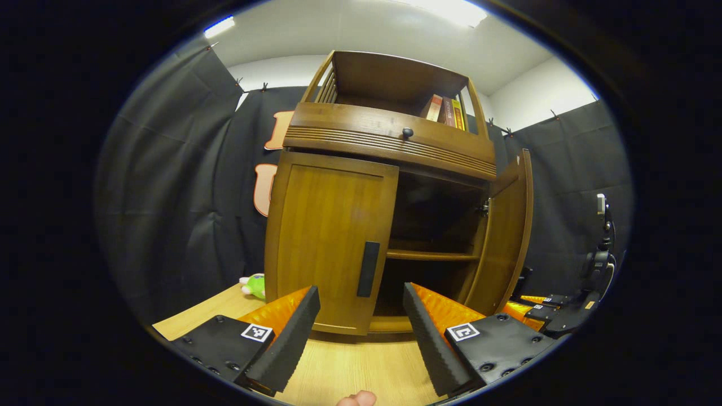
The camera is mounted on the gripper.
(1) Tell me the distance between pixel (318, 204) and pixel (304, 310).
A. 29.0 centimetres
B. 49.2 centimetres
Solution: A.
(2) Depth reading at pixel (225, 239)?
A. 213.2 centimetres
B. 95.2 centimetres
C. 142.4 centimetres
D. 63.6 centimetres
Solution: B.
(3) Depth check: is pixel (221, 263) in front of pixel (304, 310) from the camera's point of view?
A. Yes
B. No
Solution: B.
